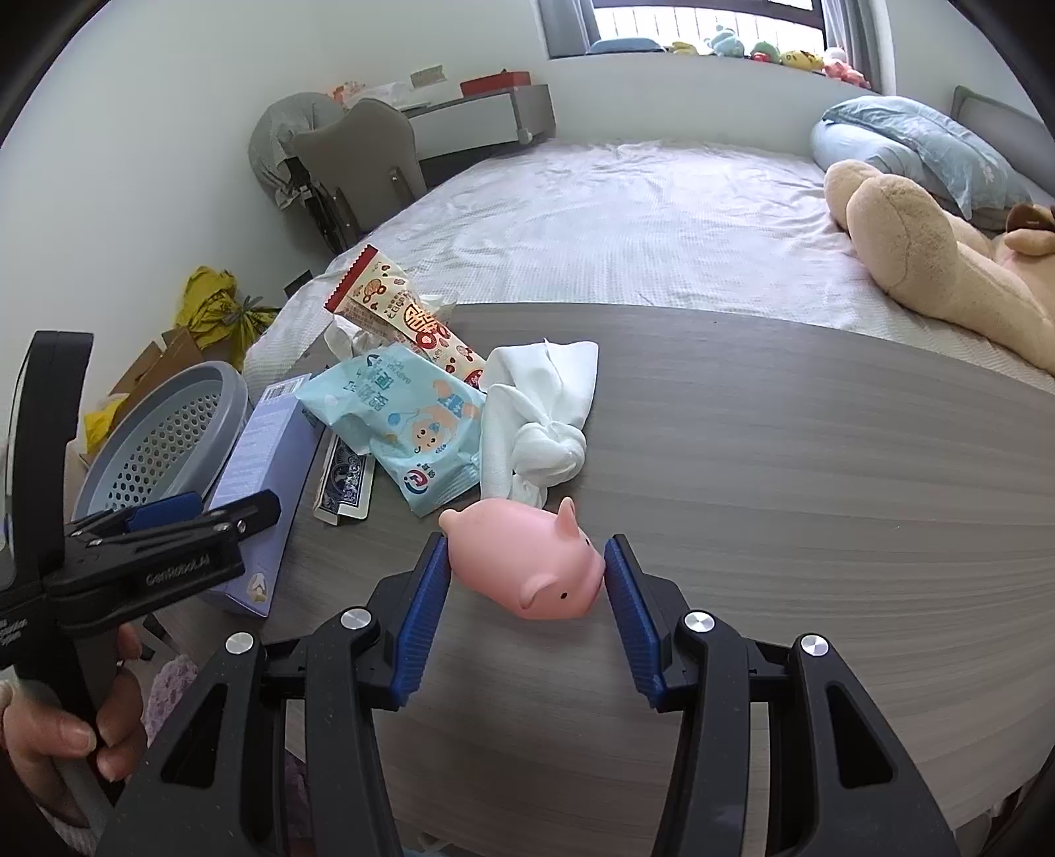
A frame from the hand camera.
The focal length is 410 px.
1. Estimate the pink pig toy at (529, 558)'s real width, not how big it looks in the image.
4 cm.
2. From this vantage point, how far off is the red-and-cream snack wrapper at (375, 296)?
20 cm.
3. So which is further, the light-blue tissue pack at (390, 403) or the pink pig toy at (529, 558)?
The light-blue tissue pack.
